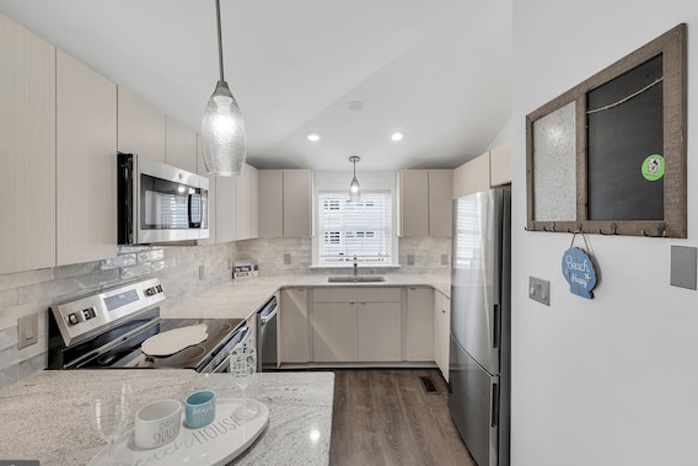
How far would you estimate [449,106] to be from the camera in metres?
3.01

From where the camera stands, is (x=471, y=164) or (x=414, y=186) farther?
(x=414, y=186)

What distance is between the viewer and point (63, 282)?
1607 mm

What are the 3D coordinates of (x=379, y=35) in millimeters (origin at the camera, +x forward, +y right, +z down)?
(1911, 164, -1072)

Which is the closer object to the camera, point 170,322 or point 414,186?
point 170,322

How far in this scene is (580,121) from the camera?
128 cm

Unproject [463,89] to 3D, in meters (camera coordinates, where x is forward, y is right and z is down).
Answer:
(2.80, 0.91, -1.14)

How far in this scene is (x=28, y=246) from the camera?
1.08 metres

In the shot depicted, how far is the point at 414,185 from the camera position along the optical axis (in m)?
3.90

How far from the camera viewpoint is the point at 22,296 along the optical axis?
4.63 feet

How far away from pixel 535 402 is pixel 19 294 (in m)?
2.21

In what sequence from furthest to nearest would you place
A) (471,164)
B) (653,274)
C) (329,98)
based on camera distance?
1. (471,164)
2. (329,98)
3. (653,274)

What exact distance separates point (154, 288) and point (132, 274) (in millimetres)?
151

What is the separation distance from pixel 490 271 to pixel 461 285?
456 millimetres

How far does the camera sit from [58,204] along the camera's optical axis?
1182 mm

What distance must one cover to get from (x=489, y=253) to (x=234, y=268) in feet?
9.23

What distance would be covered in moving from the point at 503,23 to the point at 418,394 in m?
2.85

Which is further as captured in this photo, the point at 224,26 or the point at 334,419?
the point at 334,419

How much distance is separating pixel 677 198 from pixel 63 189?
1.84 meters

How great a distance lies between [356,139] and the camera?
11.6 ft

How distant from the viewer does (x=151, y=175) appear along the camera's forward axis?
157 centimetres

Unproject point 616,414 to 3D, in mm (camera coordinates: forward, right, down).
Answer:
(1149, 849, 577)

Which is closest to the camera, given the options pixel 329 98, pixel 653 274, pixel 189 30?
pixel 653 274
